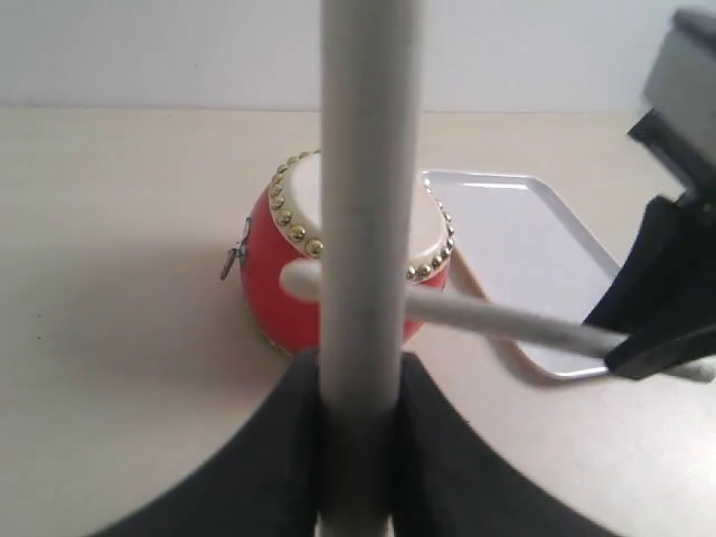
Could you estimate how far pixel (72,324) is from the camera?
Around 343 mm
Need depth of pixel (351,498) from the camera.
Around 93 mm
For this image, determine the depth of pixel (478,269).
Around 513 mm
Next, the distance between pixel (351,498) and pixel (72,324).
Around 305 mm
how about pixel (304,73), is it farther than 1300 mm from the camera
No
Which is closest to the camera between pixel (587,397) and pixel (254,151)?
Pixel (587,397)
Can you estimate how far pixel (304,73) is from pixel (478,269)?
Around 282 mm
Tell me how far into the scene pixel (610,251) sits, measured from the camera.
Around 614 mm
